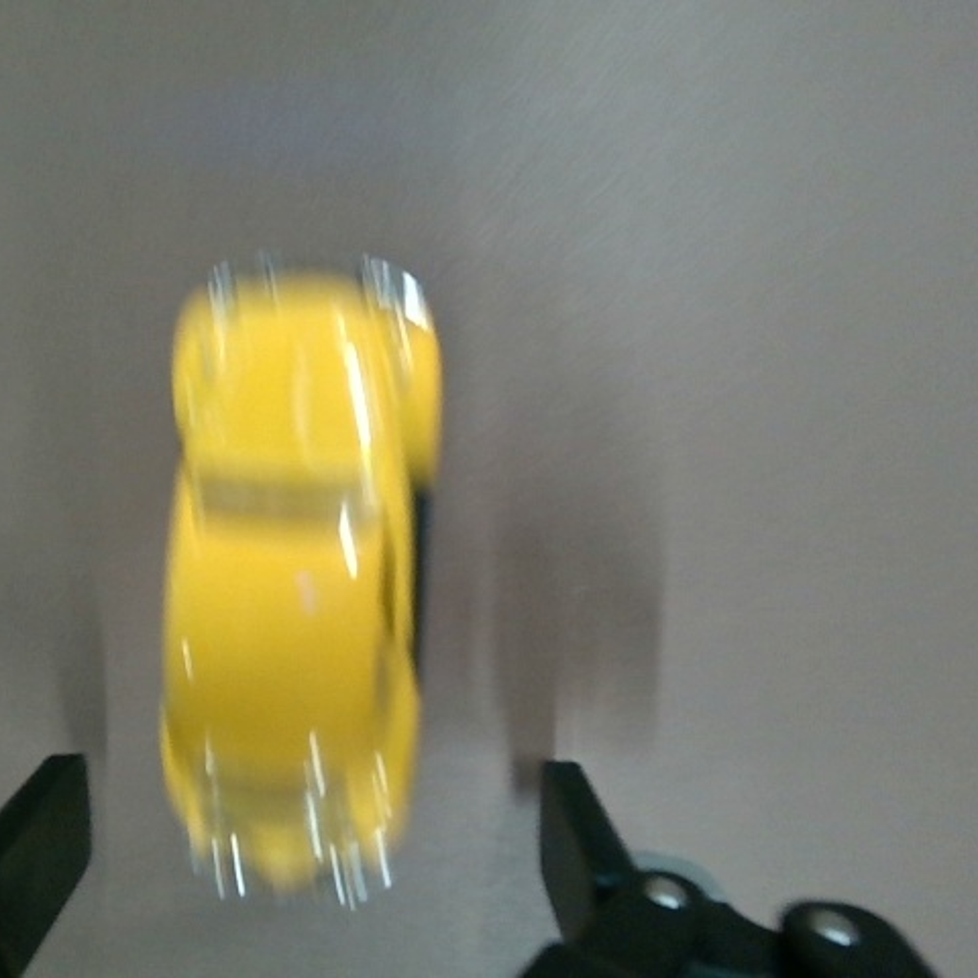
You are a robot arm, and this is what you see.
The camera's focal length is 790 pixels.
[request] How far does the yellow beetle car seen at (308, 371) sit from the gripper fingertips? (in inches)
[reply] Measured at the fingertips, my distance to the yellow beetle car seen at (308, 371) is 3.6 inches.
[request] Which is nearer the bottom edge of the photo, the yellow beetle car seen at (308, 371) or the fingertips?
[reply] The fingertips are closer to the bottom edge than the yellow beetle car seen at (308, 371).
